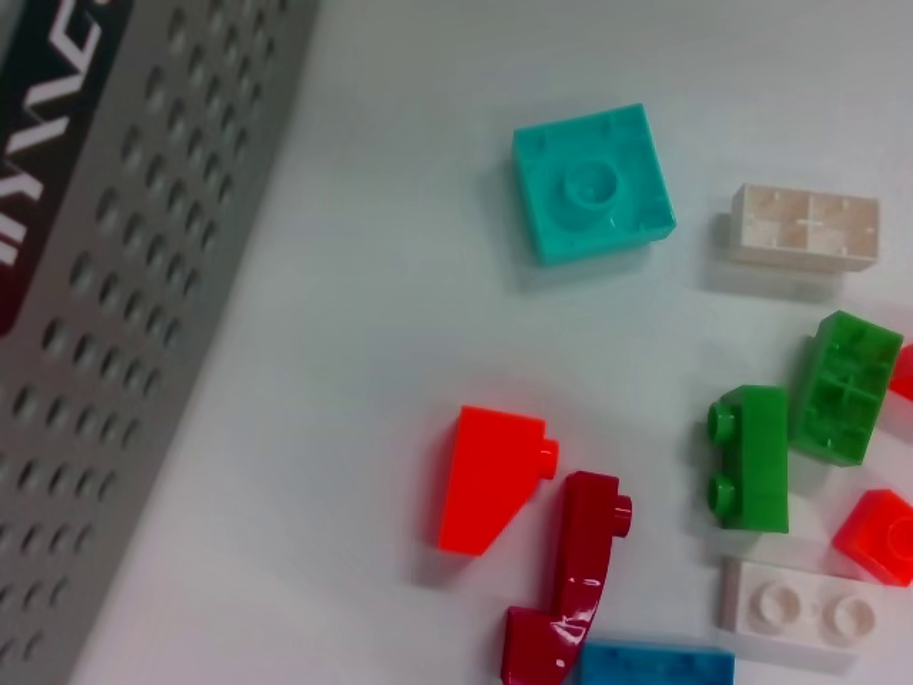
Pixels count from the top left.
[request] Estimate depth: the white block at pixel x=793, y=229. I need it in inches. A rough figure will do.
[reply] About 8 in.
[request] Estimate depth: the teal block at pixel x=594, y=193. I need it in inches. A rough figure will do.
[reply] About 8 in.
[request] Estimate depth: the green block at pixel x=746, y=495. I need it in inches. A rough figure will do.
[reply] About 7 in.
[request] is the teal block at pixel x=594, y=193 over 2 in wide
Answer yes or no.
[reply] No.
